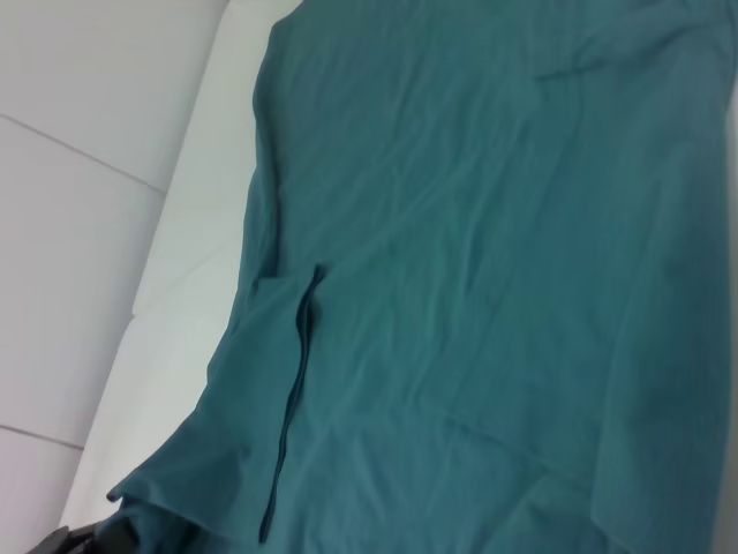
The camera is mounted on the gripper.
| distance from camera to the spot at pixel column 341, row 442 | 384 millimetres |
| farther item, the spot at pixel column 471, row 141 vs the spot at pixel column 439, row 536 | The spot at pixel column 471, row 141 |
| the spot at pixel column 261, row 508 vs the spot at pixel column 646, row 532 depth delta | 206 millimetres |
